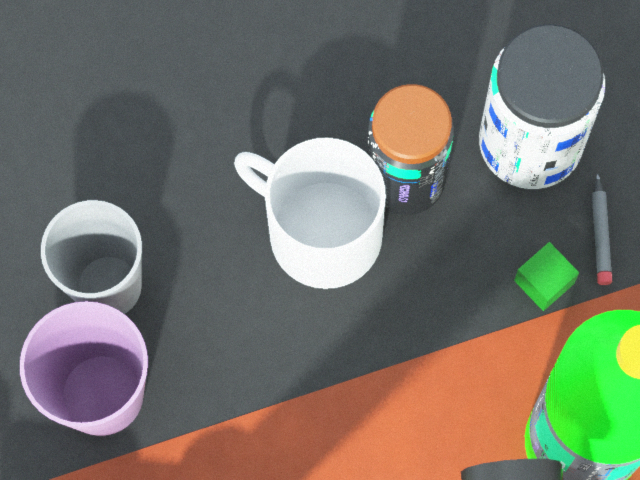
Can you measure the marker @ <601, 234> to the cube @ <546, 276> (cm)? 6
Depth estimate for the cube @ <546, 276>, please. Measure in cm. 147
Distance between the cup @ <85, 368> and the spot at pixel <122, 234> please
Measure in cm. 11
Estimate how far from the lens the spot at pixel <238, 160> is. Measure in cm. 145
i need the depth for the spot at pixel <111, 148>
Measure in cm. 153
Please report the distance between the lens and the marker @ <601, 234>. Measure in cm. 150
